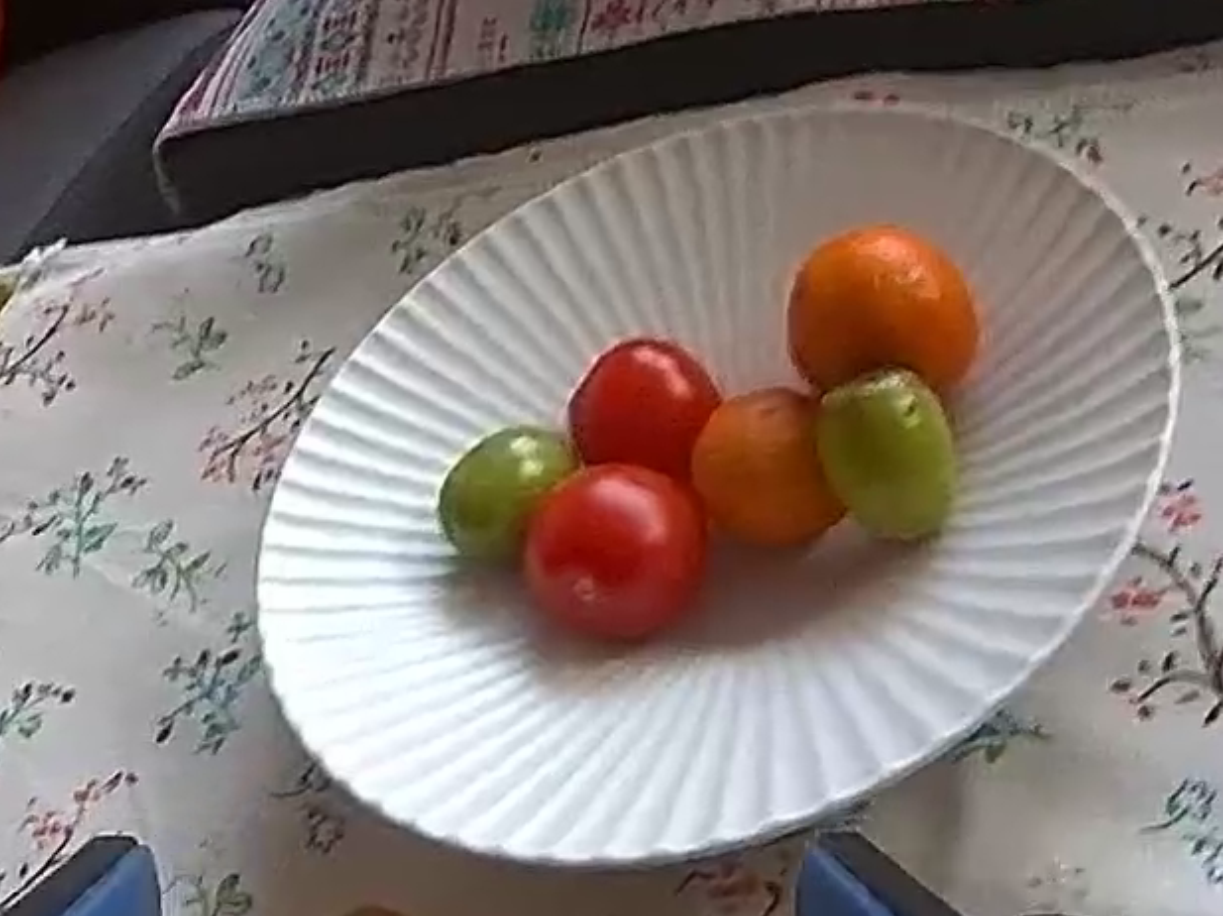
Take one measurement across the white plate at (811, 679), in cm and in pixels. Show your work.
Actual size ~ 20.8 cm
Edges: (292, 723), (1144, 252)
Apparent size = sqrt((1144 - 292)**2 + (723 - 252)**2) = 974 px
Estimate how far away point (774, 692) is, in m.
0.288
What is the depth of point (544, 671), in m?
0.324
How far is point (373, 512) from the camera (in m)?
0.362
